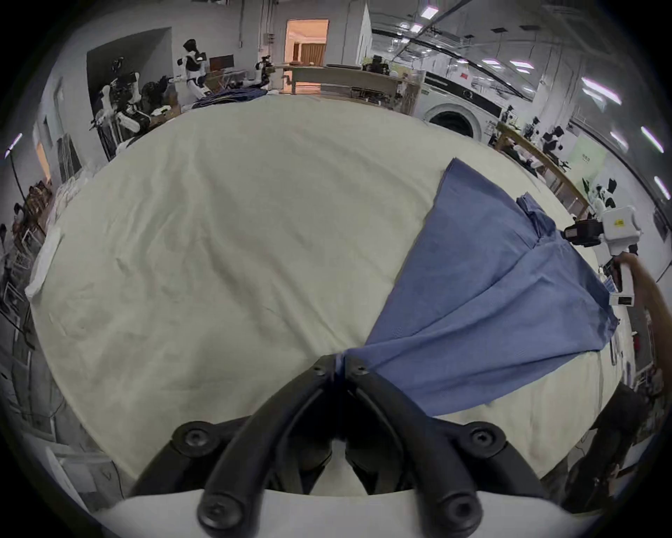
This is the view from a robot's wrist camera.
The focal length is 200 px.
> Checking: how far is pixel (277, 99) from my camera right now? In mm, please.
roughly 533 millimeters
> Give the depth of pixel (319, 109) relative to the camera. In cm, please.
roughly 46.1 centimeters
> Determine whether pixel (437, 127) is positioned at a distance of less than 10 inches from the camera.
nope
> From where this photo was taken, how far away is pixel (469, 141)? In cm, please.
roughly 58.9 centimeters
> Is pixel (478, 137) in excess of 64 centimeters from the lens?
yep
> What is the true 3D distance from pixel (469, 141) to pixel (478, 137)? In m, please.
roughly 0.654 meters
